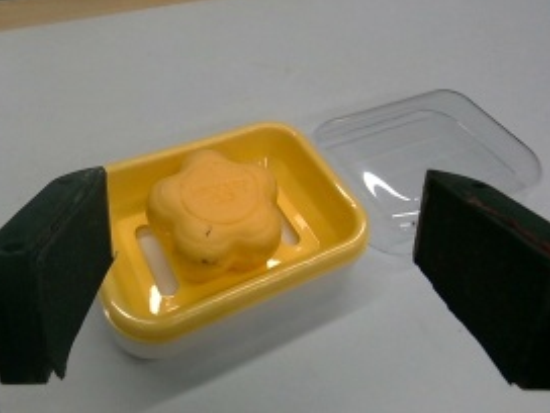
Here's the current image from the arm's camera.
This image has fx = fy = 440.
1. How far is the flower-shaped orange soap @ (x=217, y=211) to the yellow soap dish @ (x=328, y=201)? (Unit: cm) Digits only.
6.8
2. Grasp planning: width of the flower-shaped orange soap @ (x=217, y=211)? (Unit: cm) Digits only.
6.1
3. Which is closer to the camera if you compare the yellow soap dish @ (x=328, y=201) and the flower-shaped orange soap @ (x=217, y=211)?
flower-shaped orange soap
